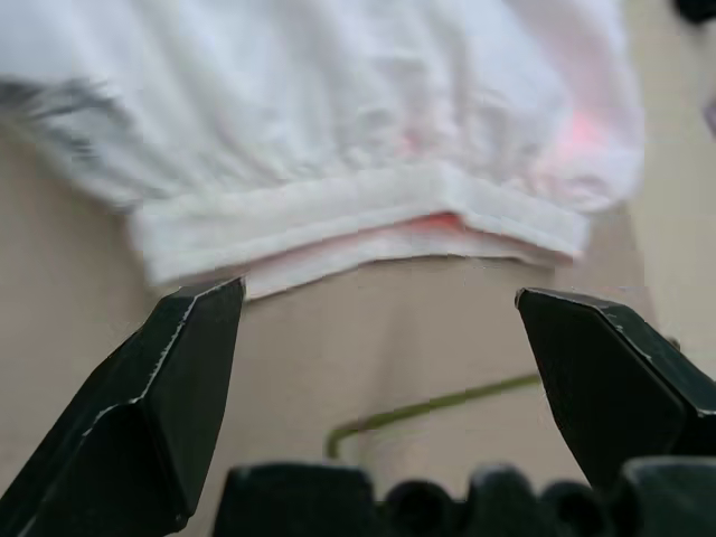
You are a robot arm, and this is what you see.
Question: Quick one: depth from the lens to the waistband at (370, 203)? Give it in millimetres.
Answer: about 185 millimetres

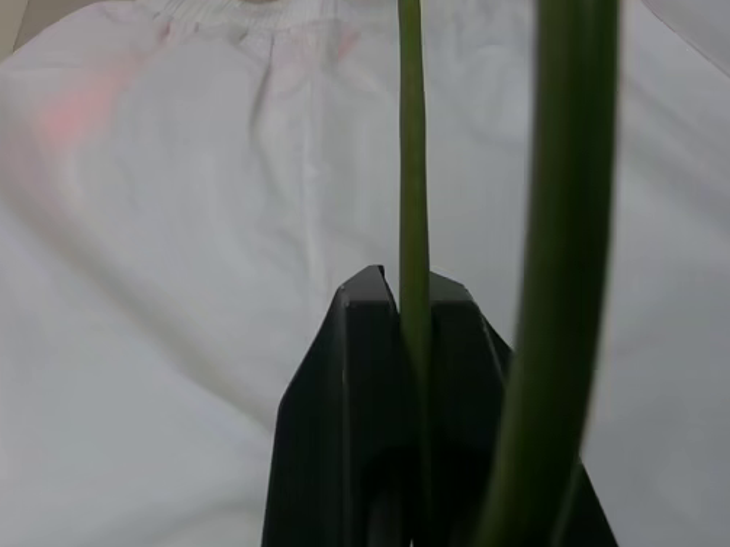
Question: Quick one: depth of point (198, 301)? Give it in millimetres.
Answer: about 219 millimetres

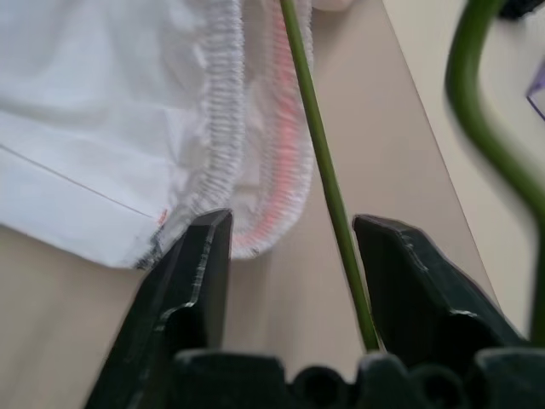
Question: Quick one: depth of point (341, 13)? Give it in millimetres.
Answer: about 304 millimetres

